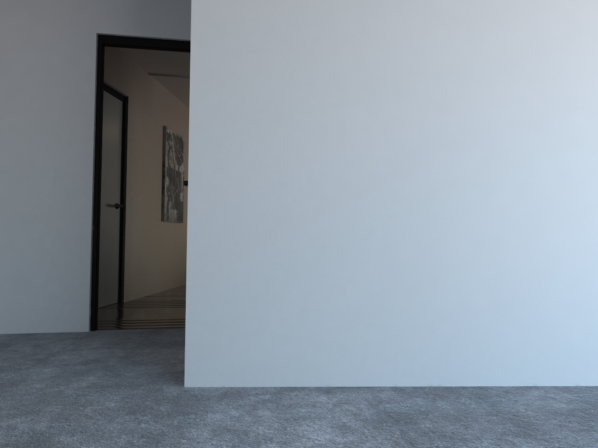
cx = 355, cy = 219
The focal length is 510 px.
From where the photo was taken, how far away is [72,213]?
3.55 meters

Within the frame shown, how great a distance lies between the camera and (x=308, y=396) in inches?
82.9

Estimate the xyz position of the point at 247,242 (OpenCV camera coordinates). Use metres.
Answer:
(-0.47, 0.11, 2.27)

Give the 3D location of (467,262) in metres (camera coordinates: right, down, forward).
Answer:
(0.50, 0.20, 2.29)

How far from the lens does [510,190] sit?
2.31 meters

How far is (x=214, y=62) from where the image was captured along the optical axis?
7.53 ft

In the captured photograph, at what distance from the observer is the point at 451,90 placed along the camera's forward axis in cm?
232

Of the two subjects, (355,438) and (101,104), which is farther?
(101,104)

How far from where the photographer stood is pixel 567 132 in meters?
2.33

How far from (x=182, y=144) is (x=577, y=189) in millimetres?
5750

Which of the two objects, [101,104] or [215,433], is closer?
[215,433]

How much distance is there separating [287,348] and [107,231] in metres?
3.38

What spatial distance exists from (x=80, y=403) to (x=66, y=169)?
2.09 meters

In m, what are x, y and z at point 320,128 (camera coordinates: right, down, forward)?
(-0.16, -0.41, 2.30)

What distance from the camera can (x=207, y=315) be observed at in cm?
225

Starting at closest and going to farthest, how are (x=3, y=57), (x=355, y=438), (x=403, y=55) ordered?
(x=355, y=438), (x=403, y=55), (x=3, y=57)

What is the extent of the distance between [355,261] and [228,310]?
60 centimetres

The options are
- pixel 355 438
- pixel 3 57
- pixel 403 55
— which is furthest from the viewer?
pixel 3 57

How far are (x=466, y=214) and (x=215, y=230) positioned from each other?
112 centimetres

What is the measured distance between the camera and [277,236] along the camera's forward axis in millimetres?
2273

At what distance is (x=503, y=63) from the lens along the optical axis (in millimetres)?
2335

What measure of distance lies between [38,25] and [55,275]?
1726 mm

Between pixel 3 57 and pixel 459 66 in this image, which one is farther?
pixel 3 57
